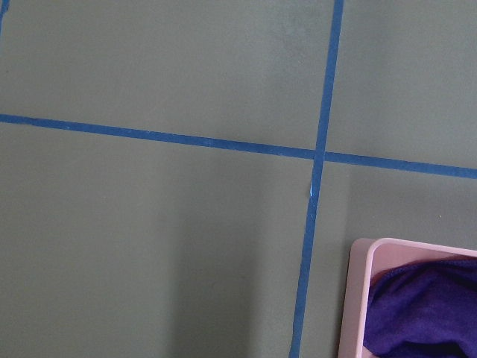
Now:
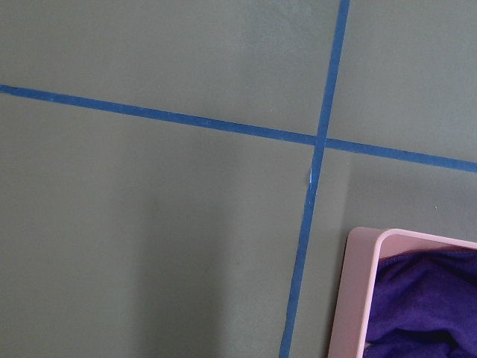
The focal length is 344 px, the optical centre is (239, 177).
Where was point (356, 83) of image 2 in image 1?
[352, 98]
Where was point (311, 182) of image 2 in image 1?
[311, 195]
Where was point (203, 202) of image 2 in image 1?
[208, 218]
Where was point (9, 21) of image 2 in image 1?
[29, 59]
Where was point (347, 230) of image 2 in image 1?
[350, 242]
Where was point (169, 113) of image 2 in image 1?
[174, 135]
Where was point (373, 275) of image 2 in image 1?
[366, 284]
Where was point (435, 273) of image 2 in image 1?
[440, 283]
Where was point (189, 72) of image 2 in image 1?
[191, 96]
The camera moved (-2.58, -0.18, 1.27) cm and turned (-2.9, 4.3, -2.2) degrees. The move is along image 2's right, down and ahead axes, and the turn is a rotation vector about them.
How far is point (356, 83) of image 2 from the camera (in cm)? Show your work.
Same point in image 1: (352, 98)
Lens distortion: small
Corrected for the turn = (352, 98) rotated by (2.9, -4.3, 2.2) degrees = (328, 85)
Shift in x = 328 - 356 = -28 px
Pixels from centre = 328 - 239 = 89 px
Depth = (focal length · move right - pixels from centre · move ahead) / shift = (344 · (-2.58) - 89 · 1.27) / (-28) = (-887.52 - 113.03) / (-28) = -1000.55 / (-28) = 35.7 cm
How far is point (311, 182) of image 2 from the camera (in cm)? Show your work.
Same point in image 1: (311, 195)
Lens distortion: small
Corrected for the turn = (311, 195) rotated by (2.9, -4.3, 2.2) degrees = (284, 180)
Shift in x = 284 - 311 = -27 px
Pixels from centre = 284 - 239 = 45 px
Depth = (focal length · move right - pixels from centre · move ahead) / shift = (344 · (-2.58) - 45 · 1.27) / (-27) = (-887.52 - 57.15) / (-27) = -944.67 / (-27) = 35.0 cm
